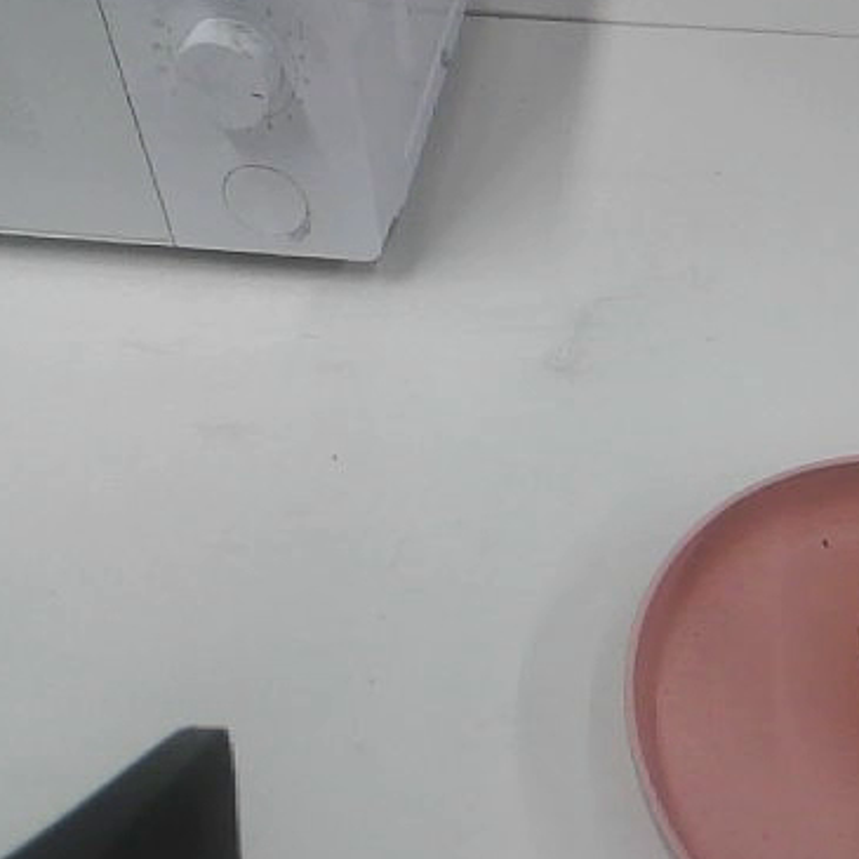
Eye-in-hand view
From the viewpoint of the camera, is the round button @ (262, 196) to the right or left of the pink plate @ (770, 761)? left
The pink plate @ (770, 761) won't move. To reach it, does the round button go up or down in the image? down
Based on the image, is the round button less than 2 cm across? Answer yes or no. No.
